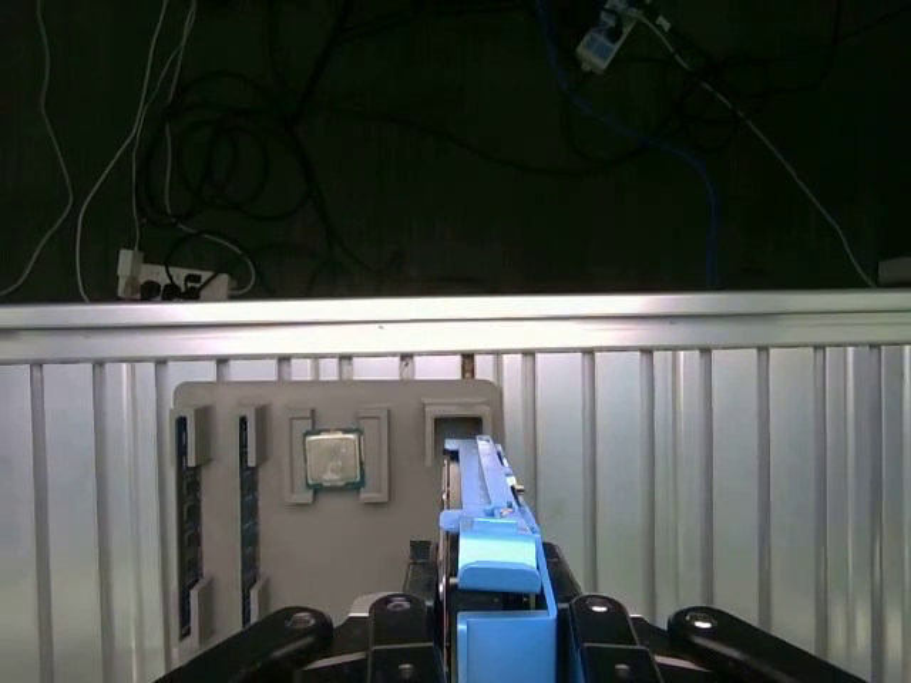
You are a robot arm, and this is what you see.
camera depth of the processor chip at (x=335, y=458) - 34.8 cm
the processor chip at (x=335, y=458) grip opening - 3.5 cm
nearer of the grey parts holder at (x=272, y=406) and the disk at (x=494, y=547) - the disk
